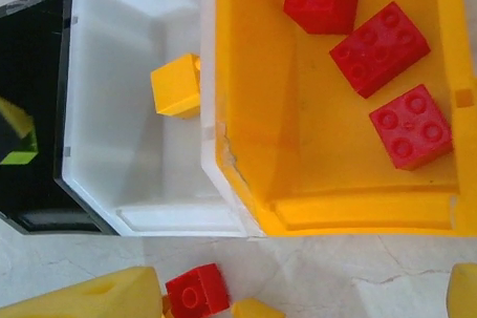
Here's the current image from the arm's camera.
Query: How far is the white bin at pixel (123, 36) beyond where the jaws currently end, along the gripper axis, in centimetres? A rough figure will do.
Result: 24
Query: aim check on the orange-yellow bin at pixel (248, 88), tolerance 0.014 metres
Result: no
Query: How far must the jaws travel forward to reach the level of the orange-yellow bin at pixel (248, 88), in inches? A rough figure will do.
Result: 6
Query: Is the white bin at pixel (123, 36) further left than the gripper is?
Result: yes
